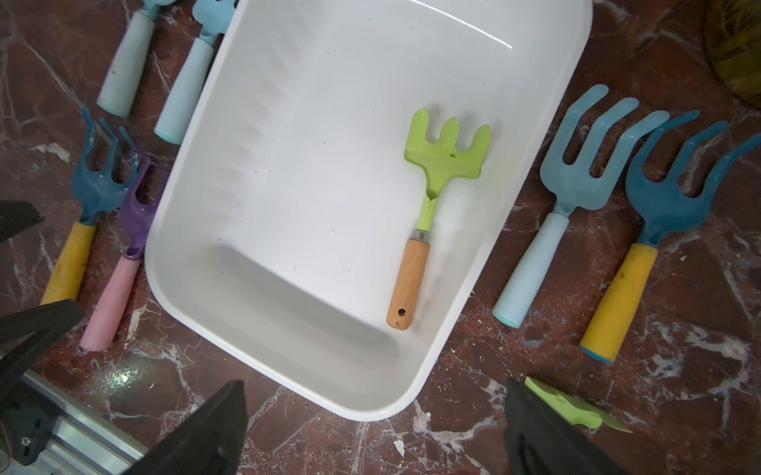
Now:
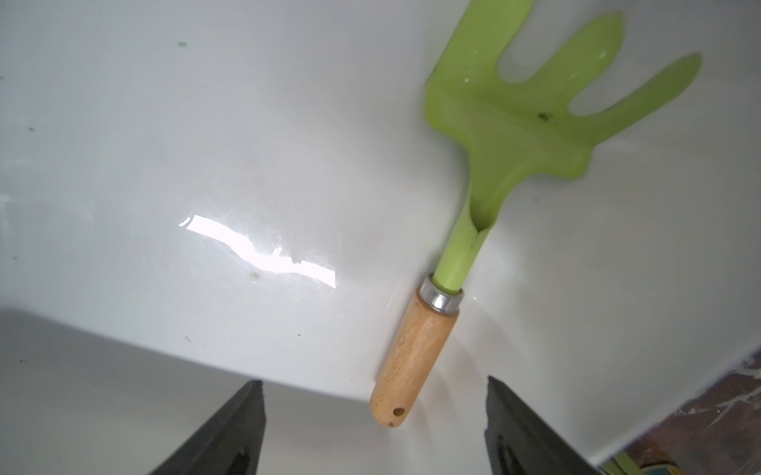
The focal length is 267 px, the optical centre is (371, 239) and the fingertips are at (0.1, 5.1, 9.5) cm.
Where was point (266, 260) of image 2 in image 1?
[339, 223]
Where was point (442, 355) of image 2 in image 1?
[426, 278]
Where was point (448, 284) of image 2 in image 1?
[422, 227]
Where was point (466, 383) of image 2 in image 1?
[438, 289]
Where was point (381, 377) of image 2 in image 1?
[392, 298]
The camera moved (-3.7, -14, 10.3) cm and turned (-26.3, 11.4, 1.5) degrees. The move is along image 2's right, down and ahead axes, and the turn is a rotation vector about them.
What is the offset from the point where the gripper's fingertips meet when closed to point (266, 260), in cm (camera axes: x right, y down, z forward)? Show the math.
Same point in image 1: (339, 223)
Lens distortion: small
With the camera's turn undone = (339, 223) rotated by (26.3, -11.4, -1.5) degrees = (270, 83)
Shift in y = 83 - 260 = -177 px
Pixels from centre = 83 - 239 = -156 px
Depth = (focal length * move down - pixels from centre * move ahead) / shift = (267 * (-14) - (-156) * 10.3) / (-177) = (-3738 - (-1606.8)) / (-177) = -2131.2 / (-177) = 12.0 cm
Right of the camera = (x - centre x) * depth / focal length = (266 - 371) * 12.0 / 267 = -4.7 cm
Down from the camera = (y - centre y) * depth / focal length = (260 - 239) * 12.0 / 267 = 0.9 cm
Offset = (right, down, depth) - fingertips = (-4.7, 0.9, 12.0) - (0.1, 5.1, 9.5) = (-4.8, -4.2, 2.5) cm
Would closing now pinch that exact spot? no
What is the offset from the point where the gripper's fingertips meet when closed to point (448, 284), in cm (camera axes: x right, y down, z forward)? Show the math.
Same point in image 1: (422, 227)
Lens distortion: small
With the camera's turn undone = (422, 227) rotated by (26.3, -11.4, -1.5) degrees = (368, 92)
Shift in y = 92 - 284 = -192 px
Pixels from centre = 92 - 239 = -147 px
Depth = (focal length * move down - pixels from centre * move ahead) / shift = (267 * (-14) - (-147) * 10.3) / (-192) = (-3738 - (-1514.1)) / (-192) = -2223.9 / (-192) = 11.6 cm
Right of the camera ≈ 3.3 cm
Down from the camera ≈ 1.8 cm
Offset = (right, down, depth) - fingertips = (3.3, 1.8, 11.6) - (0.1, 5.1, 9.5) = (3.2, -3.3, 2.1) cm
Would closing now pinch that exact spot? no
